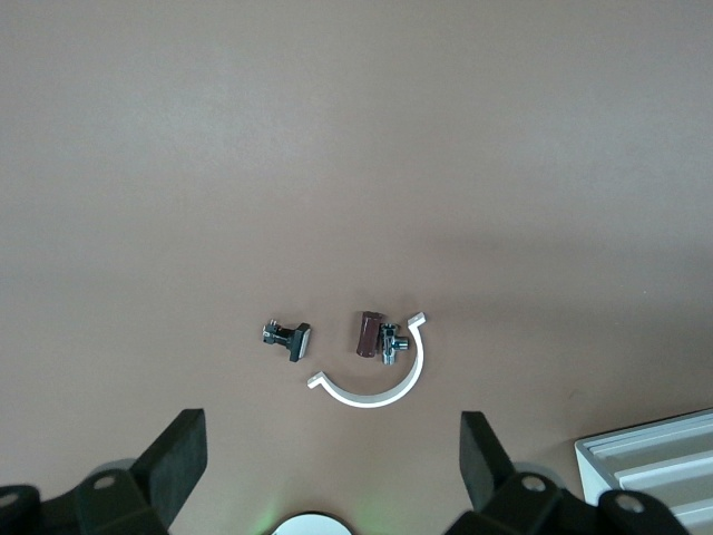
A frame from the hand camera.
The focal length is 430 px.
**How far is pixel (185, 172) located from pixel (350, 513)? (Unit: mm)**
595 mm

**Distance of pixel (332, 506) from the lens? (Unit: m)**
0.710 m

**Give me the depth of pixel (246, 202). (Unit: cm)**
59.8 cm

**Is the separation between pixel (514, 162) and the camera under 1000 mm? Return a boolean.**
true

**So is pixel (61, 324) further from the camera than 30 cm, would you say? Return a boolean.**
true

